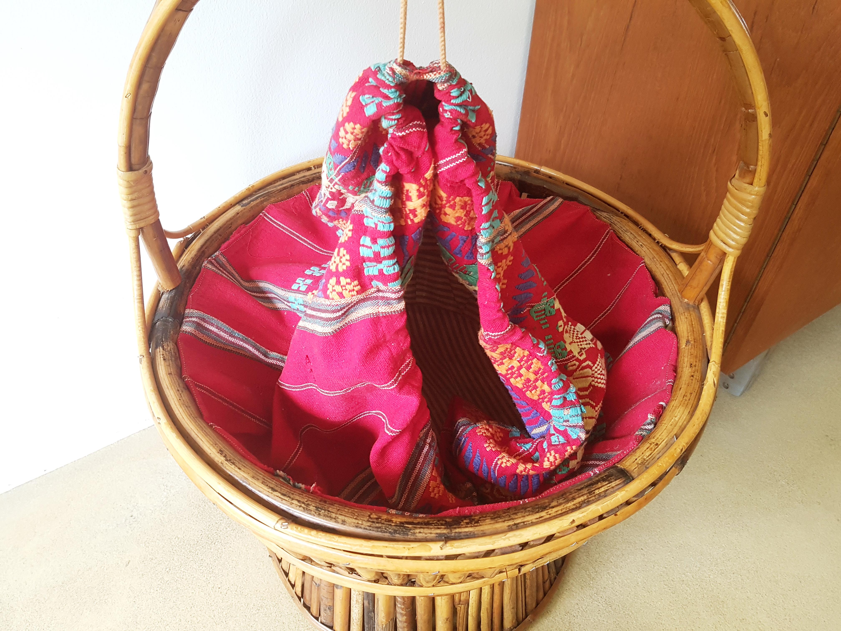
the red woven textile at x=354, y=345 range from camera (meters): 0.484
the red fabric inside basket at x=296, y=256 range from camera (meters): 0.616
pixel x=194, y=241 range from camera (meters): 0.582
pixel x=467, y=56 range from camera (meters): 0.666
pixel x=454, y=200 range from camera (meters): 0.457
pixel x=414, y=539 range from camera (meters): 0.408
